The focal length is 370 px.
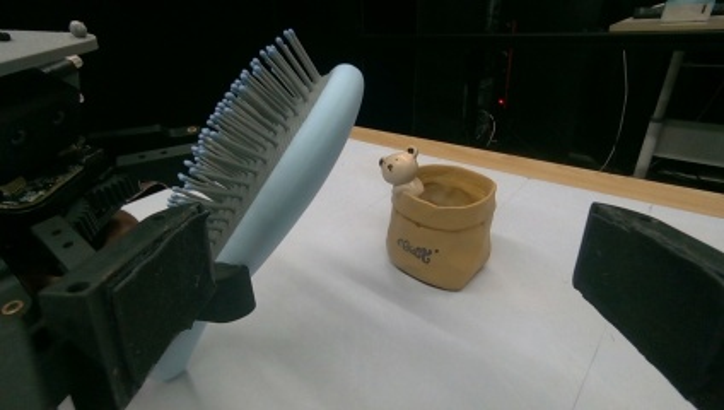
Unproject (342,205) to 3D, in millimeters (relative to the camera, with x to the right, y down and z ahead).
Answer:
(-21, 1, 425)

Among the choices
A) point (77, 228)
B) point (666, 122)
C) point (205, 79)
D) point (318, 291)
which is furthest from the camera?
point (666, 122)

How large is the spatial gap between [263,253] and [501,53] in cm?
205.5

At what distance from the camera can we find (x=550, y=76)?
1.61 m

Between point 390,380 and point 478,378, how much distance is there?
54 mm

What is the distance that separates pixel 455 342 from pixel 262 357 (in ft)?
0.43

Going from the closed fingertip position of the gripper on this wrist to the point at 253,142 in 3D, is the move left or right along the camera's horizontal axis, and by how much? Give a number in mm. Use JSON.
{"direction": "left", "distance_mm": 46}

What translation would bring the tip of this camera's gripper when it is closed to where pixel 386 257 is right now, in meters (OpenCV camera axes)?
(0.014, 0.041, 0.223)

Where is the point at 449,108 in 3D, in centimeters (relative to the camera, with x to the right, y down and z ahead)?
(38.6, -41.8, 161.2)

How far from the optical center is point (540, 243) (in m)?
0.33

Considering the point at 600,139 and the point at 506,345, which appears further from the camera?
the point at 600,139

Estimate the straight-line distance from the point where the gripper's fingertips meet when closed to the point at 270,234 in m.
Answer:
0.04

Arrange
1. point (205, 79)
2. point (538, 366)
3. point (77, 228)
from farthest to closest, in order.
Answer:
point (205, 79), point (538, 366), point (77, 228)

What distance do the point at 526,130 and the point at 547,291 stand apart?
1735 millimetres

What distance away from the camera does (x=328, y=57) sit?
154.0 cm

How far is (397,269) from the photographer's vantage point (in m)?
0.32

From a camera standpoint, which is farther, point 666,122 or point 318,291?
point 666,122

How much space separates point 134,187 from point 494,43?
1.14m

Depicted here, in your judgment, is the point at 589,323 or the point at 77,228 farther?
the point at 589,323

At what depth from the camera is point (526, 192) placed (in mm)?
411

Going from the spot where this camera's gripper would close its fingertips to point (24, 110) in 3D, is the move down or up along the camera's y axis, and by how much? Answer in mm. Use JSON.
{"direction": "up", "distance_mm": 43}

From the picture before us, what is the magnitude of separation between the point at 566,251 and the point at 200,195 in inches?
11.79

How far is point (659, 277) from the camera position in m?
0.07

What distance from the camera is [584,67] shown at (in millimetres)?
1444

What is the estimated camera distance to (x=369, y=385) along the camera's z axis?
227mm

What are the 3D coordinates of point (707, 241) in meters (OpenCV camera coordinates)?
(0.291, 0.031, 0.309)

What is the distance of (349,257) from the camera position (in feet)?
1.12
